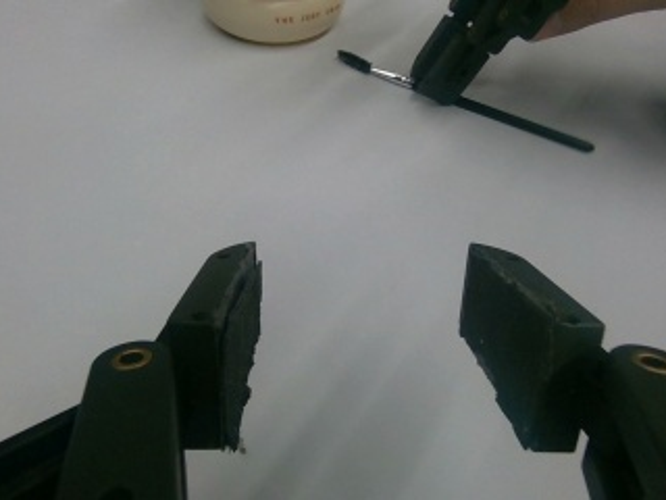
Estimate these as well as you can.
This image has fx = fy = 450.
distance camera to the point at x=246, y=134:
0.255 meters
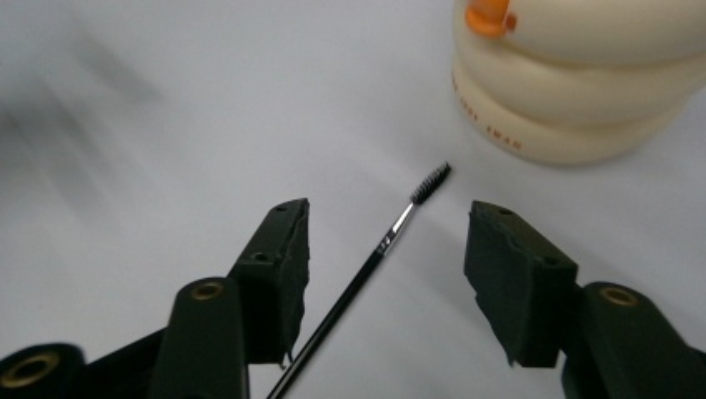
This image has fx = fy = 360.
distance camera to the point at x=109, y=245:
0.228 meters
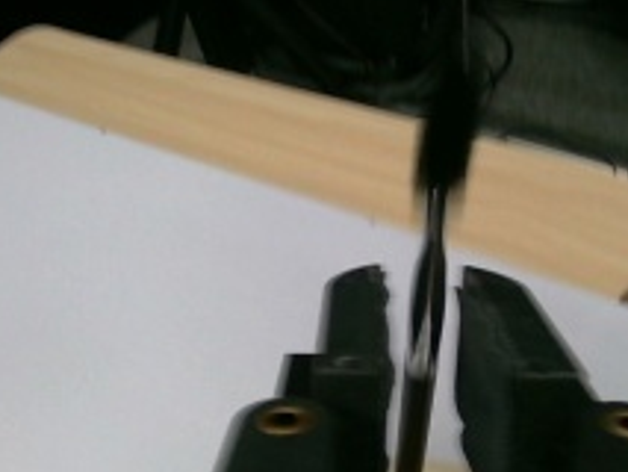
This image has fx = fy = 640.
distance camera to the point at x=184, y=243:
0.349 meters
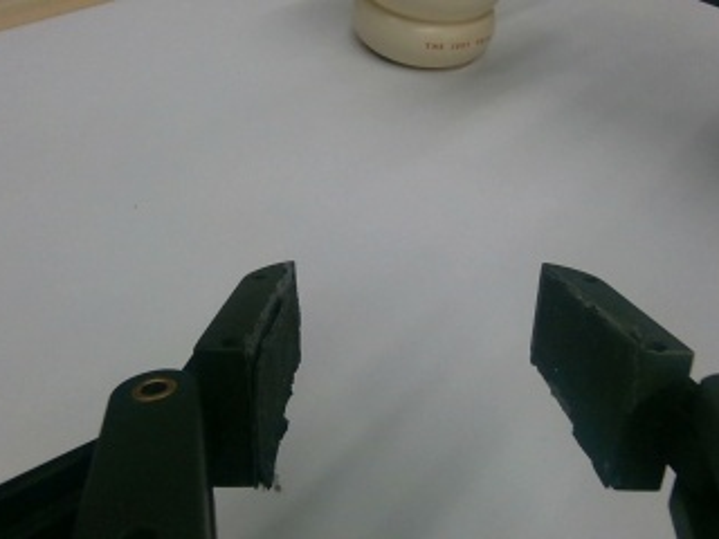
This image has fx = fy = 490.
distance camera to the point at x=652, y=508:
0.172 meters
